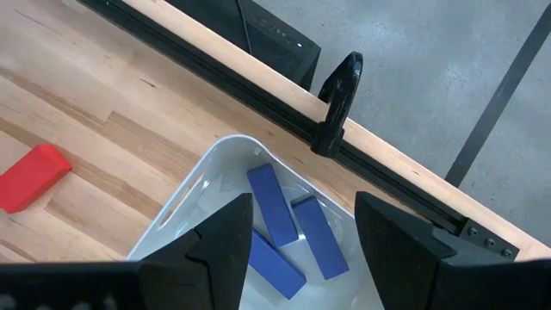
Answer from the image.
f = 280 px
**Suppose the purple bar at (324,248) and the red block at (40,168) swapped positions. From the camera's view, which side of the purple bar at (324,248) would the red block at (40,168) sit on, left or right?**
Right.

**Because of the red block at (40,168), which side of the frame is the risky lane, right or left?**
Left.

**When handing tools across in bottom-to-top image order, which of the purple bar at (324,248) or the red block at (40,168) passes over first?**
The purple bar.

